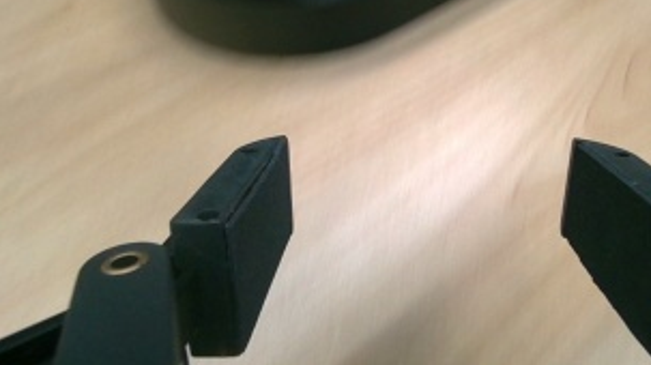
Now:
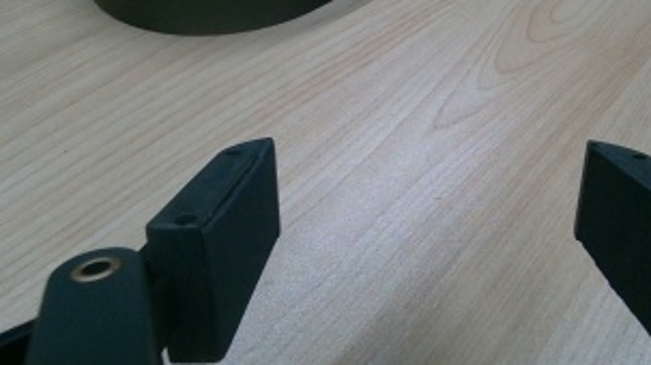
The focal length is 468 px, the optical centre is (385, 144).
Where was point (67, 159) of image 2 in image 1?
[124, 191]
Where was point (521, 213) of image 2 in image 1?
[608, 313]
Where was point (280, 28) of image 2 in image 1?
[350, 55]
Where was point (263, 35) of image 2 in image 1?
[332, 62]
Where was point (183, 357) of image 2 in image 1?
on the gripper
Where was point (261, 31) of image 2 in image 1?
[330, 56]
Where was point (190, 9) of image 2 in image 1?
[259, 31]
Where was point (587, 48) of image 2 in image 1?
out of view
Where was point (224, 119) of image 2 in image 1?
hidden
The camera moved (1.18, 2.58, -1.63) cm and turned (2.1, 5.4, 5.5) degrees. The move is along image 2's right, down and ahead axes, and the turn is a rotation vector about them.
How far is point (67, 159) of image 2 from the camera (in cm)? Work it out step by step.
Match in image 1: (124, 191)
Lens distortion: small
With the camera's turn undone = (124, 191) rotated by (-2.1, -5.4, -5.5) degrees = (68, 240)
Disparity in y = 240 - 159 = 81 px
Pixels from centre = 240 - 144 = 96 px
Depth = (focal length * move down - pixels from centre * move ahead) / disparity = (468 * 2.58 - 96 * (-1.63)) / 81 = (1207.44 - (-156.48)) / 81 = 1363.92 / 81 = 16.8 cm
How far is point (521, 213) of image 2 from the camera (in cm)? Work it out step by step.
Match in image 1: (608, 313)
Lens distortion: small
With the camera's turn undone = (608, 313) rotated by (-2.1, -5.4, -5.5) degrees = (574, 306)
Disparity in y = 306 - 213 = 93 px
Pixels from centre = 306 - 144 = 162 px
Depth = (focal length * move down - pixels from centre * move ahead) / disparity = (468 * 2.58 - 162 * (-1.63)) / 93 = (1207.44 - (-264.06)) / 93 = 1471.5 / 93 = 15.8 cm
